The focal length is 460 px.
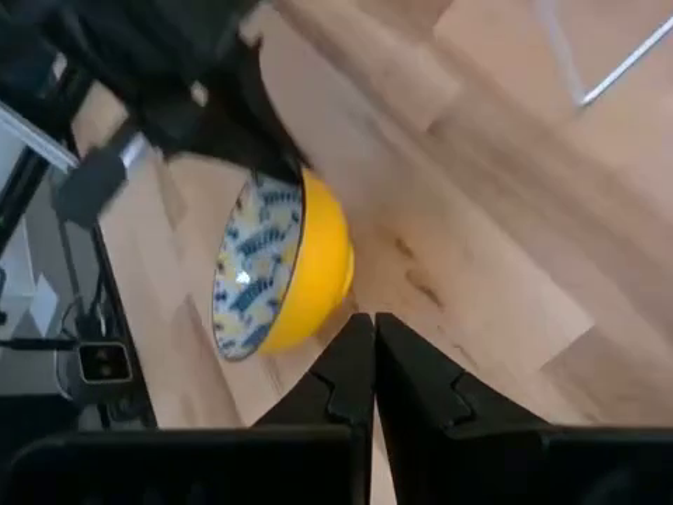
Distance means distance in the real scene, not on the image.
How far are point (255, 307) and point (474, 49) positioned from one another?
8.04 inches

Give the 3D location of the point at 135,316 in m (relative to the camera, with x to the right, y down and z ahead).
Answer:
(-0.198, 0.063, 0.446)

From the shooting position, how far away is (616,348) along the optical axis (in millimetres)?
195

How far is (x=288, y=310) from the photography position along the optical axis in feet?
0.727

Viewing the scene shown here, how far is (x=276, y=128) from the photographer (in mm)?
254

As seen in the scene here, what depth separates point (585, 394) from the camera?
0.198 metres

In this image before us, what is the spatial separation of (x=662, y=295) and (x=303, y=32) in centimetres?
31.0

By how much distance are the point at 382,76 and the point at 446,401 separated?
280 mm

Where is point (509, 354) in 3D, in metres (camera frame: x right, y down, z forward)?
(0.085, 0.050, 0.222)

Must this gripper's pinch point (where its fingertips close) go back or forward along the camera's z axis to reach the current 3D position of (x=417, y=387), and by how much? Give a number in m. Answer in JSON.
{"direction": "back", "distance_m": 0.041}

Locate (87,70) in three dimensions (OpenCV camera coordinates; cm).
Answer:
(-11.6, -8.5, 21.0)

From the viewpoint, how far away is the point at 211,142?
232mm

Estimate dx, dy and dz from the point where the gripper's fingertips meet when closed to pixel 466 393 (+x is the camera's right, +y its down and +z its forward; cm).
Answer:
(0.9, 0.2, -4.3)

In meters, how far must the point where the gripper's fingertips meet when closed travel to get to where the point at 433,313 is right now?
0.149

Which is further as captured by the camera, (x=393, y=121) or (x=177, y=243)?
(x=177, y=243)

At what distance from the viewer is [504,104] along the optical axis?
248 millimetres

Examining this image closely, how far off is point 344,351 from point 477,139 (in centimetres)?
20.6

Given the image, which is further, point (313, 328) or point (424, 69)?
point (424, 69)

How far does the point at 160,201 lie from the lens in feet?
1.507

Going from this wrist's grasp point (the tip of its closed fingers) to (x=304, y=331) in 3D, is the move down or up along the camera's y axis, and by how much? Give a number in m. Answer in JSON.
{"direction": "down", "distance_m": 0.023}

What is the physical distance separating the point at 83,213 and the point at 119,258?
1.044 feet

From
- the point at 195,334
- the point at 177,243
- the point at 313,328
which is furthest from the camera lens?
the point at 177,243

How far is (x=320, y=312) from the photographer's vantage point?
0.775 feet

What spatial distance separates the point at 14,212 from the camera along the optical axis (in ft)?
2.330

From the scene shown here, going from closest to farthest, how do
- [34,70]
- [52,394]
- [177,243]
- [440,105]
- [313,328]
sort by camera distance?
[313,328], [440,105], [177,243], [34,70], [52,394]

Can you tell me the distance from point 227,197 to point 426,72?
0.194 metres
